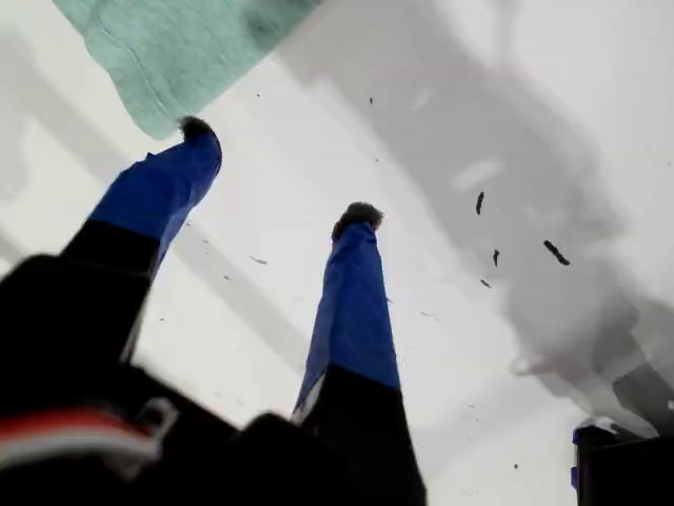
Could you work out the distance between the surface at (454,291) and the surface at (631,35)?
That's roughly 5.4 in.
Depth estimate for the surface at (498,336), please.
It's roughly 10.8 in from the lens.
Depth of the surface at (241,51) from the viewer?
It's 8.8 in away.
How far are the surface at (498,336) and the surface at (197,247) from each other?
Close to 7.1 in.
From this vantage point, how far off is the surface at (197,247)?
About 12.3 in.
